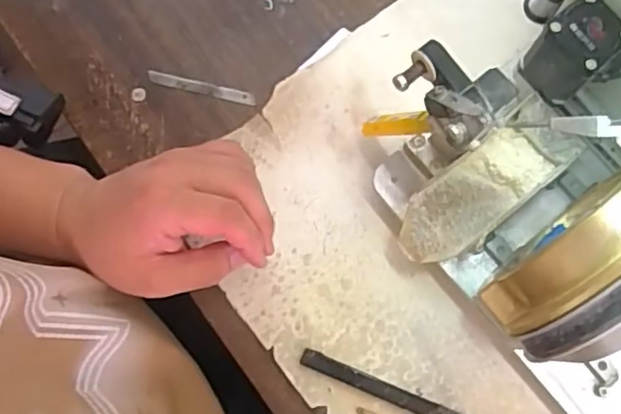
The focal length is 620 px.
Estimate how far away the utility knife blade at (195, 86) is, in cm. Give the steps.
Opposite edges: (147, 75), (255, 101)
True span: about 8.4 cm
Span in the image = sqrt((255 - 147)^2 + (101 - 75)^2) = 111 px
Distance = focal length * true span / span in the image = 620 * 8.4 / 111 = 46.9 cm
